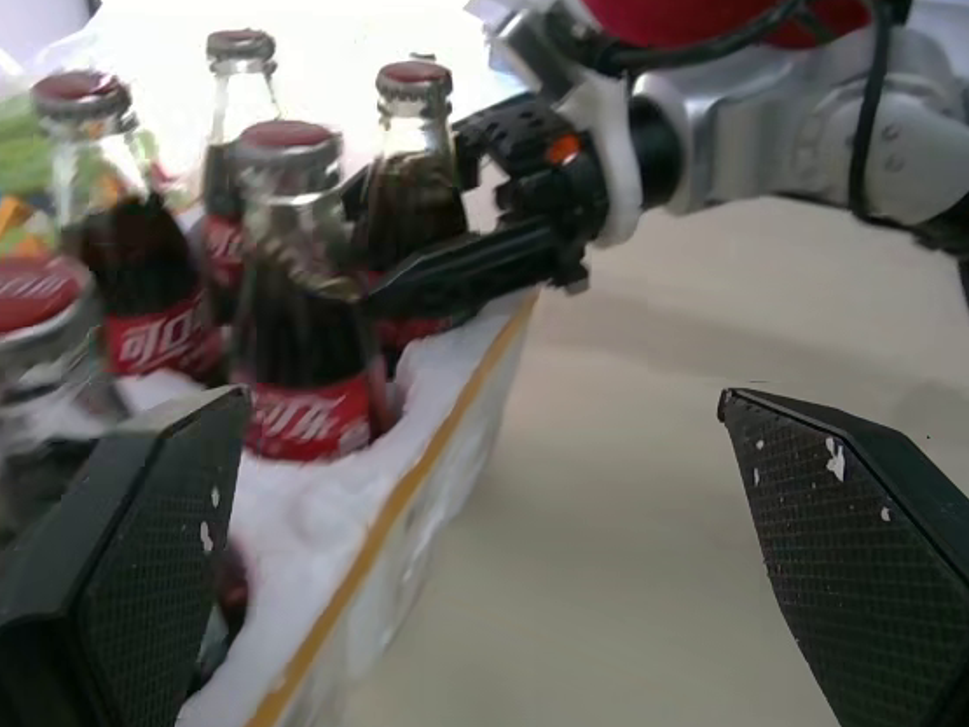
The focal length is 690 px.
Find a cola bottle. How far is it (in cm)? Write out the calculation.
Position in the image: (119, 228)
Opposite edges: (56, 73), (173, 367)
Span in the image = sqrt((173 - 56)^2 + (367 - 73)^2) = 316 px
Actual span ≈ 10.0 cm
Depth = focal length * actual span / span in the image = 690 * 10.0 / 316 = 21.8 cm
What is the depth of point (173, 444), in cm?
7.4
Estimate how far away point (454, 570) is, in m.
0.292
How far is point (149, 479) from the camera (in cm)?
6.8
